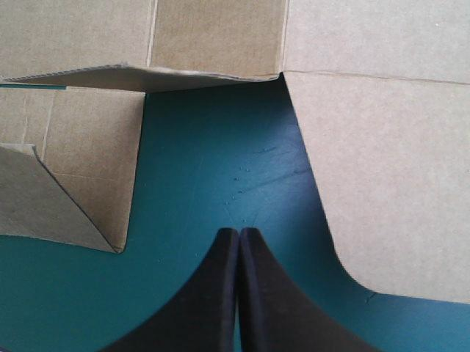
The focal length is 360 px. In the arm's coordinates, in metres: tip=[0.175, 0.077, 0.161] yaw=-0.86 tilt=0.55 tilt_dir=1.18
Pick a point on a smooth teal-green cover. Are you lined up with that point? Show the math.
Smooth teal-green cover: pixel (224, 163)
Spot straight below the gripper: (280, 233)
Offset right in the image: about -0.037 m
Offset up in the image: about 0.043 m
Image right, in the arm's axes = (cos(yaw), sin(yaw)) = (cos(-0.86), sin(-0.86)) = (0.652, -0.758)
Image up, in the arm's axes = (-sin(yaw), cos(yaw)) = (0.758, 0.652)
Move = offset right * image right + offset up * image up = -0.037 * (0.652, -0.758) + 0.043 * (0.758, 0.652) = (0.008, 0.056) m
Target = tip + move = (0.175, 0.077) + (0.008, 0.056) = (0.183, 0.133) m
Length of the move = sqrt(0.008^2 + 0.056^2) = 0.057 m
Lined up (within 0.02 m)? 0.057 >= 0.02, so no
